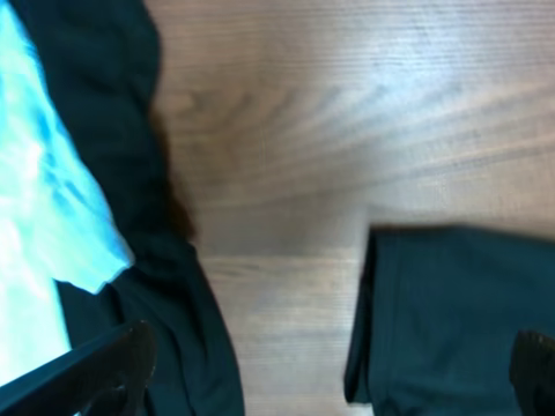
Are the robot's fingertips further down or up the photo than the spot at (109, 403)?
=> Up.
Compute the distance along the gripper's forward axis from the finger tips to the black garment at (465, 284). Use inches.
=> 6.8 inches.
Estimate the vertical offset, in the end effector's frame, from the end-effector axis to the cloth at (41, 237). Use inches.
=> Down 2.0 inches.
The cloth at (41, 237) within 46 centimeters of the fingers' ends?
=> Yes.
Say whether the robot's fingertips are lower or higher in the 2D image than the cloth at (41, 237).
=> Lower.
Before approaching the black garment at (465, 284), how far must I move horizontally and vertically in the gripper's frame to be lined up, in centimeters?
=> Right 10.5 centimeters and down 11.4 centimeters.
